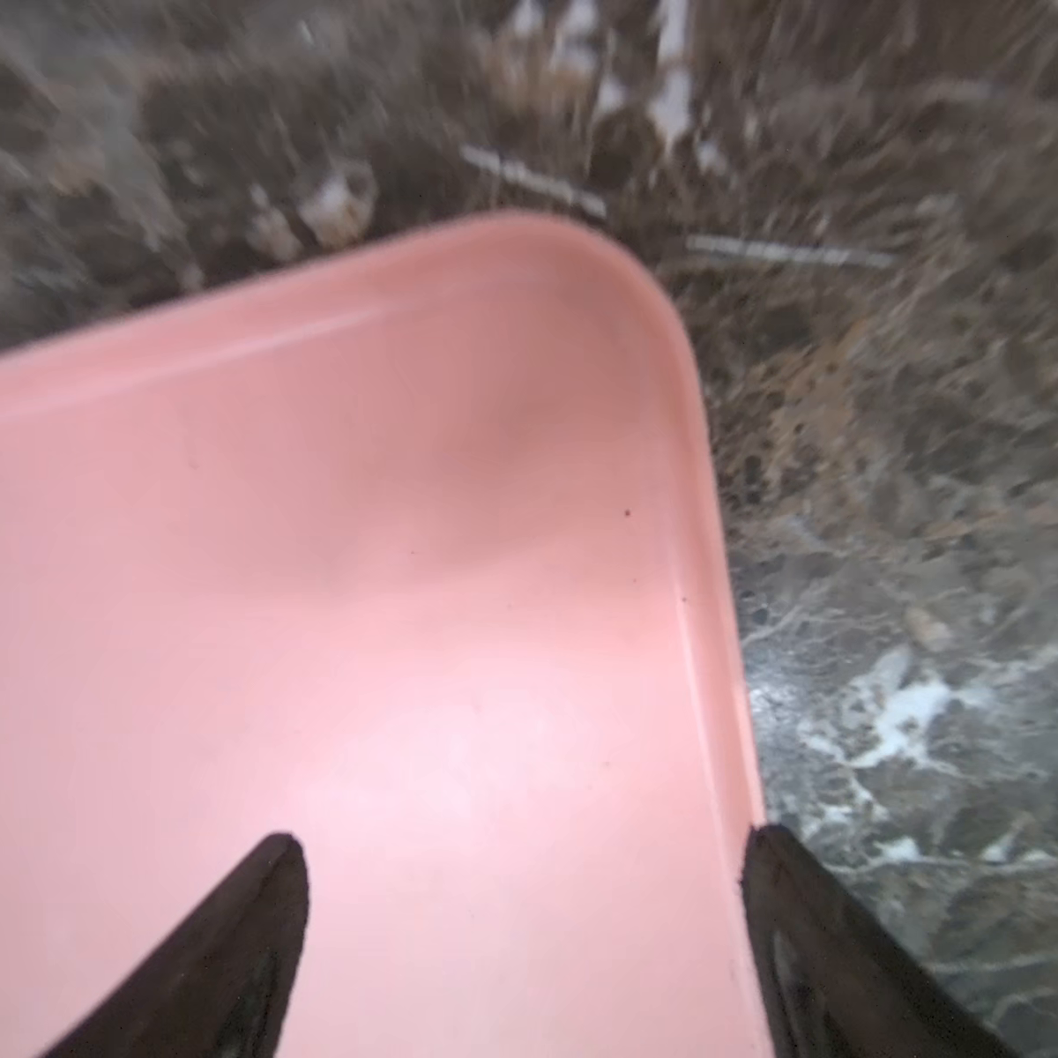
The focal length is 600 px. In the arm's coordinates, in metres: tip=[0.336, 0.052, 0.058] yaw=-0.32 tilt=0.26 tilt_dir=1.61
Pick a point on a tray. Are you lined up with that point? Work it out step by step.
Tray: pixel (283, 556)
Going straight down, the gripper lands at: (538, 710)
Error right in the image ≈ -0.057 m
Error up in the image ≈ 0.034 m
Image right, in the arm's axes = (cos(yaw), sin(yaw)) = (cos(-0.32), sin(-0.32)) = (0.949, -0.315)
Image up, in the arm's axes = (-sin(yaw), cos(yaw)) = (0.315, 0.949)
Move = error right · image right + error up · image up = -0.057 · (0.949, -0.315) + 0.034 · (0.315, 0.949) = (-0.043, 0.050) m
Goal = tip + move = (0.336, 0.052) + (-0.043, 0.050) = (0.293, 0.102) m
Length of the move = √((-0.043)² + 0.050²) = 0.066 m
Lined up (within 0.02 m)? 0.066 ≥ 0.02, so no
